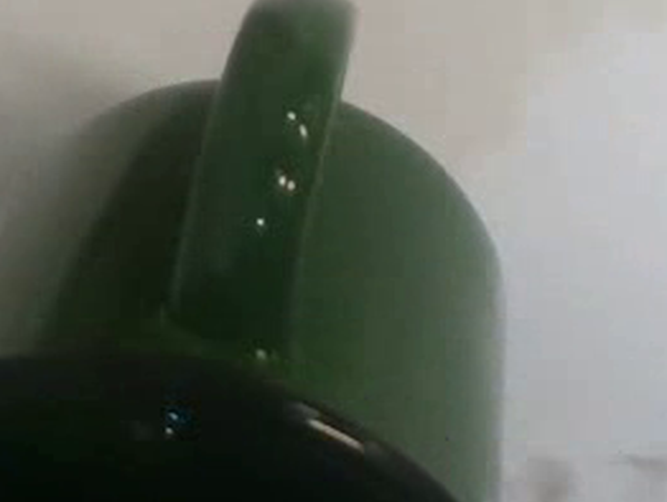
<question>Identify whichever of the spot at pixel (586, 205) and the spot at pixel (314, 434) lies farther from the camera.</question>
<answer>spot at pixel (586, 205)</answer>
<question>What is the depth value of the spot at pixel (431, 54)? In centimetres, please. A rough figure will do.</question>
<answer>28</answer>
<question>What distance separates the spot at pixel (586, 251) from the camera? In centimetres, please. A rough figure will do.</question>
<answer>28</answer>
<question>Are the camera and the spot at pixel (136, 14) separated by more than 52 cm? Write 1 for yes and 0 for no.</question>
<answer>0</answer>
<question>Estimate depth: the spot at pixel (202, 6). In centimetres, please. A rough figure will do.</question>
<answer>28</answer>
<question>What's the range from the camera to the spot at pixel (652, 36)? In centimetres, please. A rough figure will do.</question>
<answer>28</answer>
